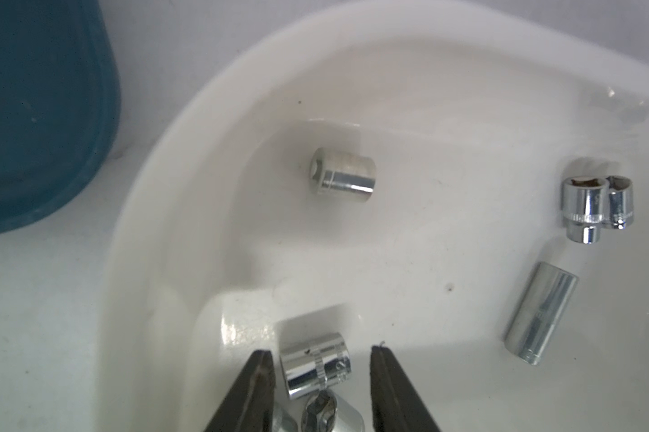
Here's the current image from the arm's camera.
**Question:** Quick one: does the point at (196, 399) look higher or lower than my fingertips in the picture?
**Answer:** Lower

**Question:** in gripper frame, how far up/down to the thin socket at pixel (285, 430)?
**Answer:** 5.5 cm down

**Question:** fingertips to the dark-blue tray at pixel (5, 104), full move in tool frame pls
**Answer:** 8.1 cm to the left; 7.0 cm up; 1.9 cm forward

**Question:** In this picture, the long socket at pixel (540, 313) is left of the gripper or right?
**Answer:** Right

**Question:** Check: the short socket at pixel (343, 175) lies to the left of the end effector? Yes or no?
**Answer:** No

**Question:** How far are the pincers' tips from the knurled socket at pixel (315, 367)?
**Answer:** 3.0 cm

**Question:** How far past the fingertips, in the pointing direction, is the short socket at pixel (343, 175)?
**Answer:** 3.7 cm

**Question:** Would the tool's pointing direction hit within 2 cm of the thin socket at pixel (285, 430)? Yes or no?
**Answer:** No

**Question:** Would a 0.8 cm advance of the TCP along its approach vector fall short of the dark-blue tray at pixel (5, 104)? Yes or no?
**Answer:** Yes

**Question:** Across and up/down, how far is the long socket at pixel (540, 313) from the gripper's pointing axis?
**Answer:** 11.6 cm to the right; 3.4 cm down

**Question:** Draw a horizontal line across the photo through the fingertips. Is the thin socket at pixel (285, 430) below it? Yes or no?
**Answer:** Yes

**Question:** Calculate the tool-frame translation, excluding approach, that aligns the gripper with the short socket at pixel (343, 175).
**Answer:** 1.2 cm to the right; 4.2 cm up

